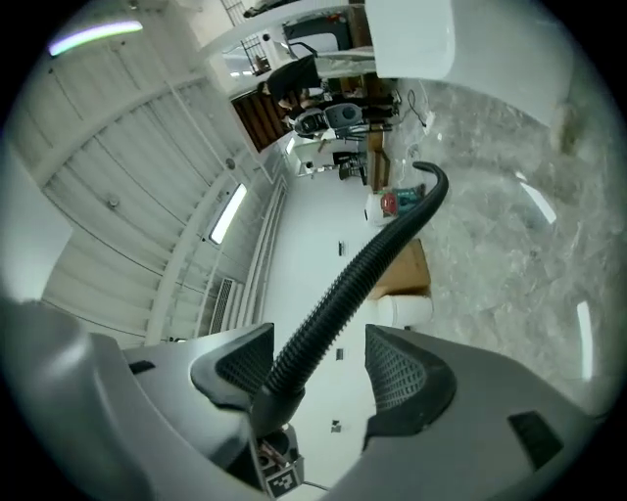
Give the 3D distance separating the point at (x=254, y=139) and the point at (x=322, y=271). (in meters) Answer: 3.281
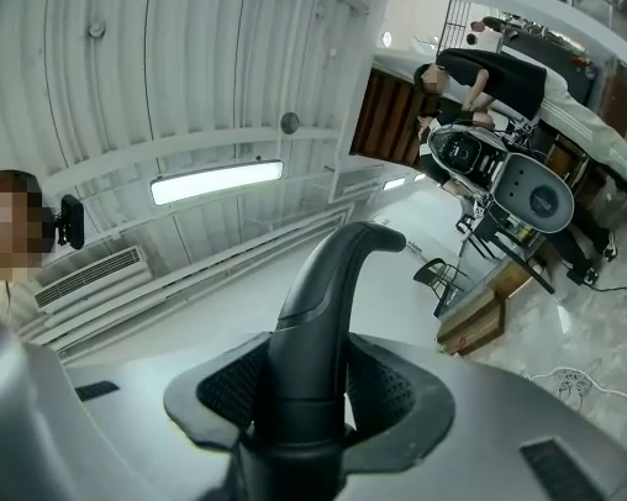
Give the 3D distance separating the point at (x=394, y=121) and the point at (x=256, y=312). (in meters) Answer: 3.269
